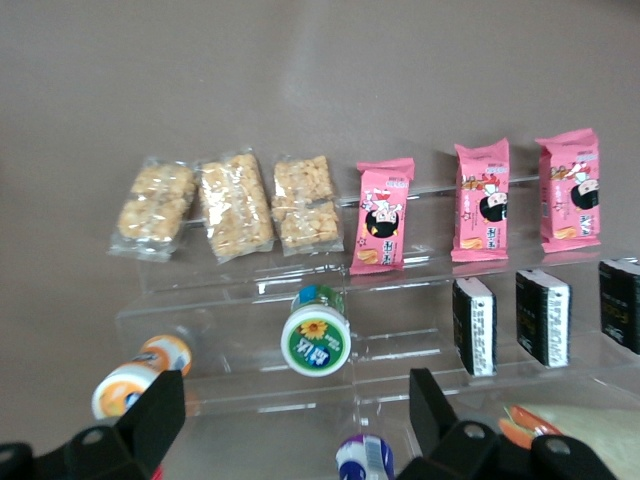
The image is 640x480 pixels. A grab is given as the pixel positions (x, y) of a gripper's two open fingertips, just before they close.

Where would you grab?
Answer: [[272, 328], [360, 333]]

